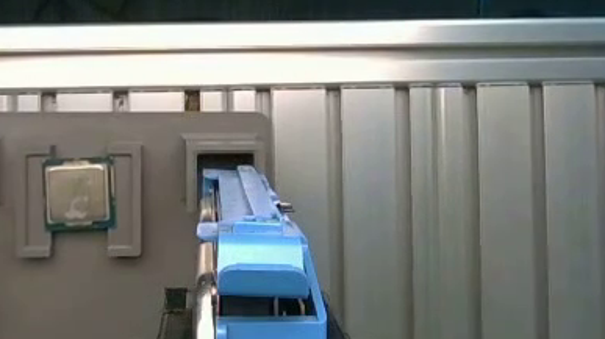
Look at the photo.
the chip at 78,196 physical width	0.03 m.
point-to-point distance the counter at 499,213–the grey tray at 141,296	0.21 m.
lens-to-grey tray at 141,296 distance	0.33 m.
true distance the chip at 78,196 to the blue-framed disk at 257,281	0.22 m.
